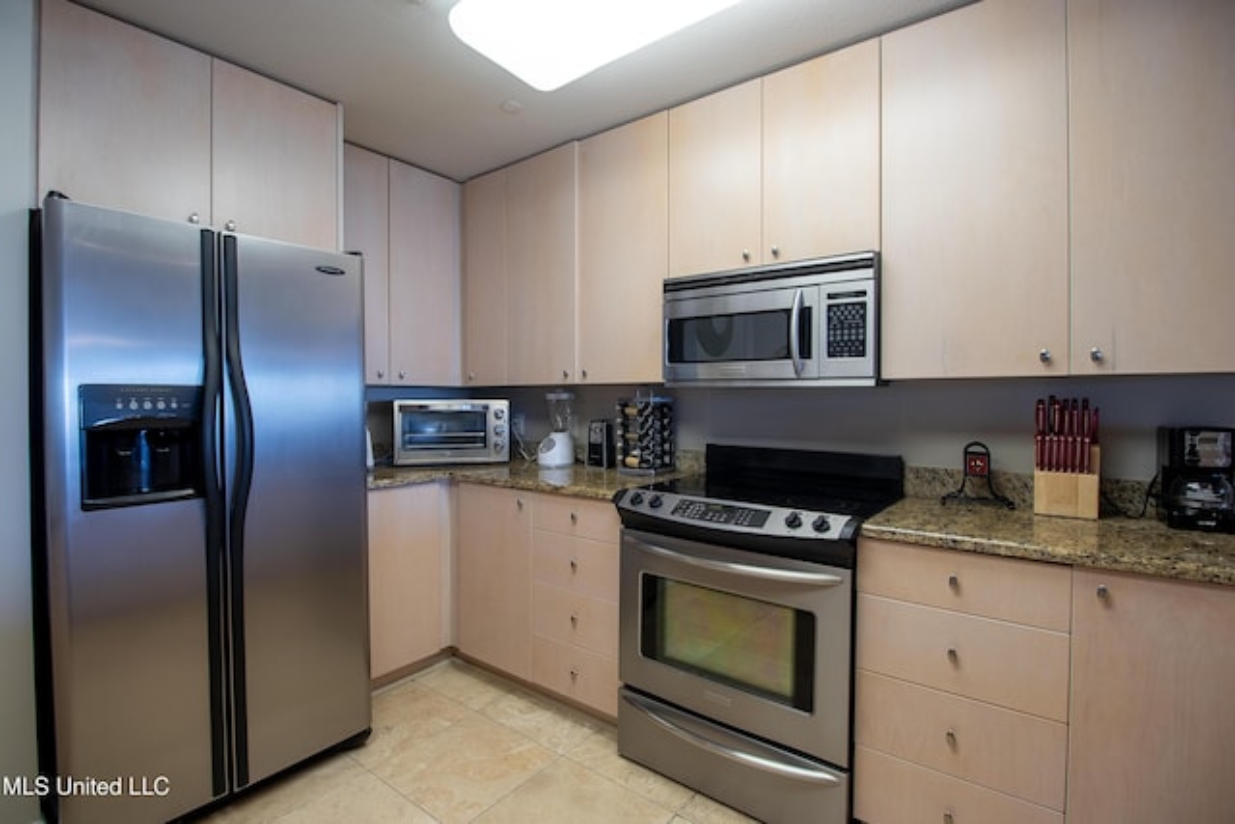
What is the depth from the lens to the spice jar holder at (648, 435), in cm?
261.9
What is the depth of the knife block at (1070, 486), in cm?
169.0
